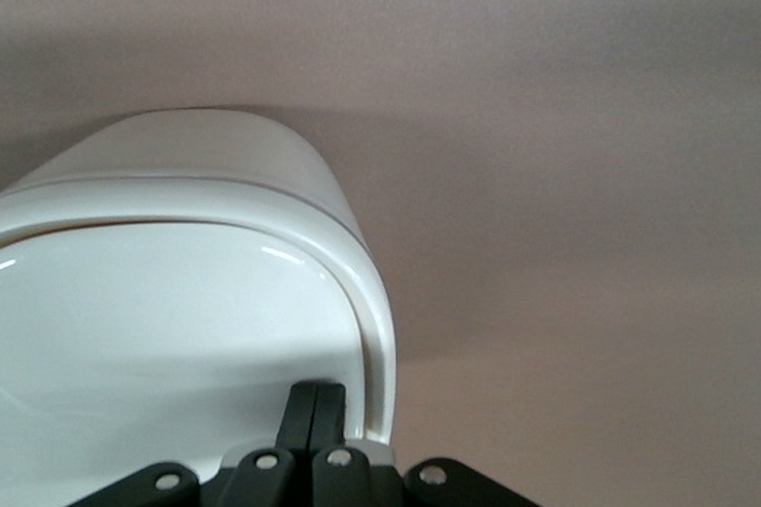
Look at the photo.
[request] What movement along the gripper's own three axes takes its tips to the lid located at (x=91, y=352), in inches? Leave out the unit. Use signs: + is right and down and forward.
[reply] (-2.3, -0.7, -0.4)
